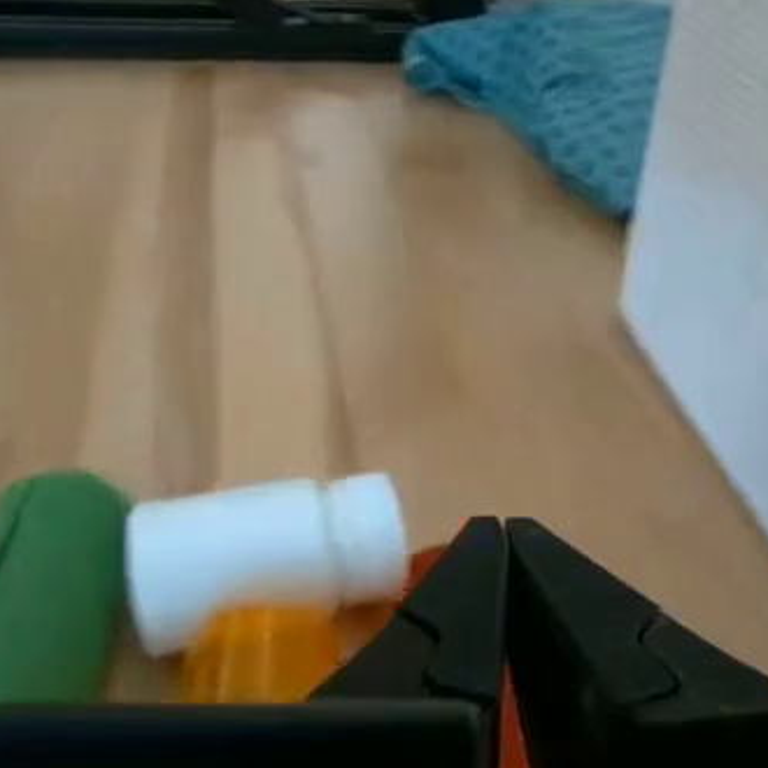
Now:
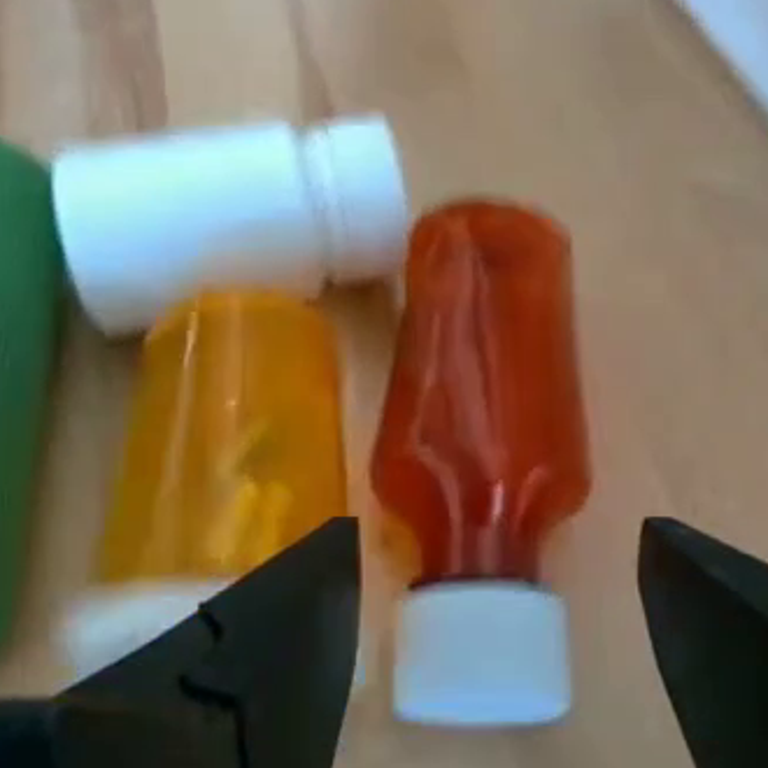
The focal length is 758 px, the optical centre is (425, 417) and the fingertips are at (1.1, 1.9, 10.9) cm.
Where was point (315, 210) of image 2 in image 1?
[333, 549]
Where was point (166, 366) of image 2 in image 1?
[204, 674]
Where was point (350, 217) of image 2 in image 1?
[360, 554]
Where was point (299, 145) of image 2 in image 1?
[321, 499]
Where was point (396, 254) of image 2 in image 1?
[396, 584]
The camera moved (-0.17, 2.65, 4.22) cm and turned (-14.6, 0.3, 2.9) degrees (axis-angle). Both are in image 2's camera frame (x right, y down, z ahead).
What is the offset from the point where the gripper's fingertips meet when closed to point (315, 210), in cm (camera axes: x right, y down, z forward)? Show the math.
Same point in image 1: (333, 549)
Lens distortion: small
Without the rotation = (333, 549) rotated by (14.6, -0.3, -2.9) degrees = (332, 359)
Shift in y = 359 − 210 = 149 px
Pixels from centre = 359 − 417 = -58 px
Depth = (focal length × move down − pixels from centre × move ahead) / shift = (758 × 2.65 − (-58) × 4.22) / 149 = (2008.7 − (-244.76)) / 149 = 2253.46 / 149 = 15.1 cm
Right of the camera = (x − centre x) × depth / focal length = (315 − 425) × 15.1 / 758 = -2.2 cm
Down from the camera = (y − centre y) × depth / focal length = (210 − 417) × 15.1 / 758 = -4.1 cm
Offset = (right, down, depth) − fingertips = (-2.2, -4.1, 15.1) − (1.1, 1.9, 10.9) = (-3.3, -6.0, 4.2) cm
Between the fingers? no
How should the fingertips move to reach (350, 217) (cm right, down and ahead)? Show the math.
Same point in image 1: (360, 554)
Lens distortion: small
Without the rotation = (360, 554) rotated by (14.6, -0.3, -2.9) degrees = (359, 363)
Shift in y = 363 − 217 = 146 px
Pixels from centre = 363 − 417 = -54 px
Depth = (focal length × move down − pixels from centre × move ahead) / shift = (758 × 2.65 − (-54) × 4.22) / 146 = (2008.7 − (-227.88)) / 146 = 2236.58 / 146 = 15.3 cm
Right of the camera = (x − centre x) × depth / focal length = (350 − 425) × 15.3 / 758 = -1.5 cm
Down from the camera = (y − centre y) × depth / focal length = (217 − 417) × 15.3 / 758 = -4.0 cm
Offset = (right, down, depth) − fingertips = (-1.5, -4.0, 15.3) − (1.1, 1.9, 10.9) = (-2.6, -5.9, 4.4) cm
Between the fingers? no
